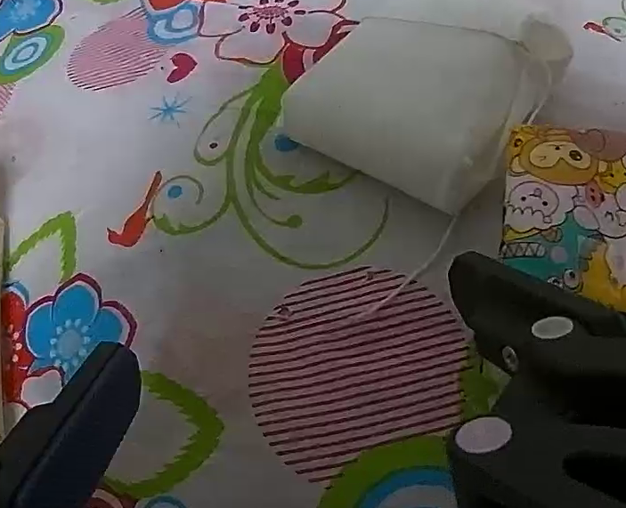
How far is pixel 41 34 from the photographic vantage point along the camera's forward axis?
26.4cm

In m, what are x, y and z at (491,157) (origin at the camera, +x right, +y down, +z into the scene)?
(0.051, -0.027, 0.149)

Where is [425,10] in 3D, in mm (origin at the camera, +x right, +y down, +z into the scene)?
(39, -86, 177)

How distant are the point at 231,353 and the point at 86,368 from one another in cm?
5.1

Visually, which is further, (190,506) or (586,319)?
(190,506)

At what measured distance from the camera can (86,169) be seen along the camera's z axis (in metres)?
0.195

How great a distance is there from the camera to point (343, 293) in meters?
0.151

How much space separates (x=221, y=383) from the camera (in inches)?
5.62

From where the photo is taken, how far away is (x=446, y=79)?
0.156 meters

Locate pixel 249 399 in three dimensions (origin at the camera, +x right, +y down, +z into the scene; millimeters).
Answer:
(-17, 38, 139)

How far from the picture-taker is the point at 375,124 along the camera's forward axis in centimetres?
15.8

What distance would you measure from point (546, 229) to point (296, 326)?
0.070 m

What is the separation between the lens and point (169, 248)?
0.555 feet

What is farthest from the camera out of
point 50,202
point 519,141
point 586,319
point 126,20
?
point 126,20

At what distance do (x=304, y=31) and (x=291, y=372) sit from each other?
5.83 inches

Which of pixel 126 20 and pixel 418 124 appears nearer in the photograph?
pixel 418 124

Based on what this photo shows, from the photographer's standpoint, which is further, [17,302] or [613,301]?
[17,302]

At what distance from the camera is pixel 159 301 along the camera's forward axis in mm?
159

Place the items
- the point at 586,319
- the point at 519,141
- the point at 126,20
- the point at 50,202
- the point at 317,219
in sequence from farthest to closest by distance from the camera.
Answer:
the point at 126,20
the point at 50,202
the point at 317,219
the point at 519,141
the point at 586,319

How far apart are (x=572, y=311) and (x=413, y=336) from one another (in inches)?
2.39

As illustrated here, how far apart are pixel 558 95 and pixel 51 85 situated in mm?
222

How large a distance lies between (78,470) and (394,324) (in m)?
0.088

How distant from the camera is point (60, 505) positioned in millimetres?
81
